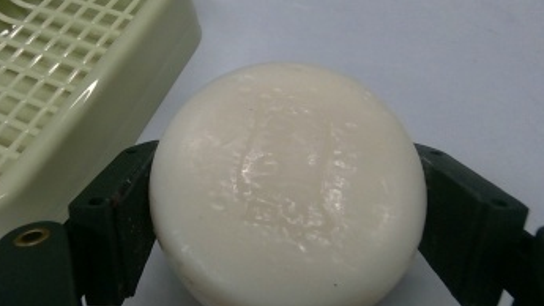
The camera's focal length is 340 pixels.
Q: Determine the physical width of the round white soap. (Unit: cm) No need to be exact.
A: 6 cm
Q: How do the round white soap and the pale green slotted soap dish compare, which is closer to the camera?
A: the round white soap
